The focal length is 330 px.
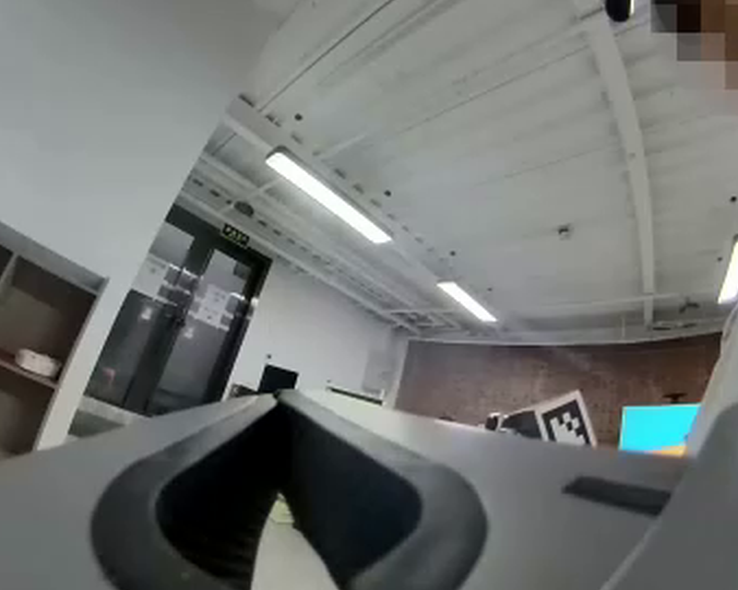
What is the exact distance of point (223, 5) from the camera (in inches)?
41.97

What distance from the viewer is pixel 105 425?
2.55 metres

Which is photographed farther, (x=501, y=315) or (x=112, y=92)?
(x=501, y=315)

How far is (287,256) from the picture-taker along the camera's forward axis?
3.96m

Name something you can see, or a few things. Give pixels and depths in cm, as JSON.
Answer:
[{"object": "tissues", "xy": [40, 366], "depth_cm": 57.8}]

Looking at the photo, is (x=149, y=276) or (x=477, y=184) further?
(x=149, y=276)

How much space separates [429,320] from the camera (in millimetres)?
5540

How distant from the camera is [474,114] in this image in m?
1.81

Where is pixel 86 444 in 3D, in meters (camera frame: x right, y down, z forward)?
(-0.062, 0.040, 0.057)

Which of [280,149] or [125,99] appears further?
[280,149]

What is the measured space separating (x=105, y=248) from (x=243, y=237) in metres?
3.15

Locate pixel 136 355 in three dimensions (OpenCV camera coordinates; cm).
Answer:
(-237.8, 74.8, 293.0)

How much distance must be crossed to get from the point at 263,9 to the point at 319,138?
1045mm

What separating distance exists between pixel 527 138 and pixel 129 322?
12.471 ft

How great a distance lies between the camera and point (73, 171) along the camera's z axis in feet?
2.24

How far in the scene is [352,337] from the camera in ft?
17.05

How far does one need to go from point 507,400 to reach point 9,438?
206.48 inches

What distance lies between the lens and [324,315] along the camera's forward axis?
4.79 m
